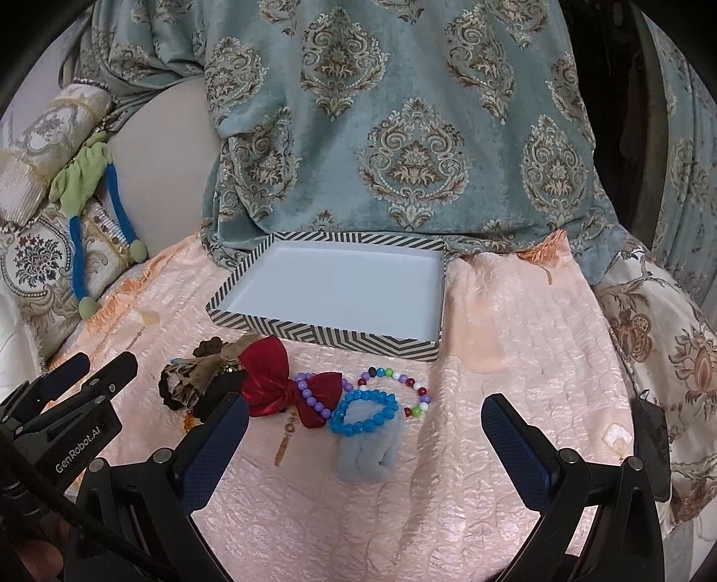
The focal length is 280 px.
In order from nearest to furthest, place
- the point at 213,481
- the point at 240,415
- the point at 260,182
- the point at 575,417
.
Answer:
the point at 213,481, the point at 240,415, the point at 575,417, the point at 260,182

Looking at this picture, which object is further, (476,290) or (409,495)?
(476,290)

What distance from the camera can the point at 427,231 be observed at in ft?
1.623

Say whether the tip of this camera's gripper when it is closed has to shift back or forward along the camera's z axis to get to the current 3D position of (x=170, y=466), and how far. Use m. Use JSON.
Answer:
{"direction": "back", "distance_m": 0.073}

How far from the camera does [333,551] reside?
0.164 m

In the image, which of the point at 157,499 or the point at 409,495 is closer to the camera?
the point at 157,499

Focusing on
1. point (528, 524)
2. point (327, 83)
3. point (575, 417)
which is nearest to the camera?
point (528, 524)

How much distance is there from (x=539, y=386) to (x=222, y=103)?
0.747 meters

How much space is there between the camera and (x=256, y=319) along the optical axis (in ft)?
1.120

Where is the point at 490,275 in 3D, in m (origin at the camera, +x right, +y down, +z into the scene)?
(0.207, -0.068, 0.404)

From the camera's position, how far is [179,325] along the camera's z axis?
0.368 metres

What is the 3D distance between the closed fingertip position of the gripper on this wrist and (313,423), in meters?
0.143

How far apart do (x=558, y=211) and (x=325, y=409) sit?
1.910ft

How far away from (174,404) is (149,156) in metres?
0.705

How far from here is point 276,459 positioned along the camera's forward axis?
9.07 inches

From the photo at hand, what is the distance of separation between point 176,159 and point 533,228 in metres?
0.865

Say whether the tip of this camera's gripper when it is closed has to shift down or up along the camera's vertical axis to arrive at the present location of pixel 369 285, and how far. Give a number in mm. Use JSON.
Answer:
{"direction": "up", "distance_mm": 86}

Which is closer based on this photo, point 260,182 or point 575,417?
point 575,417

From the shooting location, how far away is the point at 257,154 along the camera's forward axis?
47.3 centimetres

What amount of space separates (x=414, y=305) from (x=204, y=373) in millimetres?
283

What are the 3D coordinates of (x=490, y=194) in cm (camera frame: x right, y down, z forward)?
(24.0, -23.0, 43.5)

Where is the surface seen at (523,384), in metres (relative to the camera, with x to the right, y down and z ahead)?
(0.186, 0.076, 0.271)

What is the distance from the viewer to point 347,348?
332mm

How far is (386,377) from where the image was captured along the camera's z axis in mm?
301

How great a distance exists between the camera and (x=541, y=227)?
1.521 ft

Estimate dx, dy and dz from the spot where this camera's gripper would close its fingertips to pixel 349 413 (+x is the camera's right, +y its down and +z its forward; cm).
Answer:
(-1.2, 5.0, 11.1)

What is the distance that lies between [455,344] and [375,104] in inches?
18.30
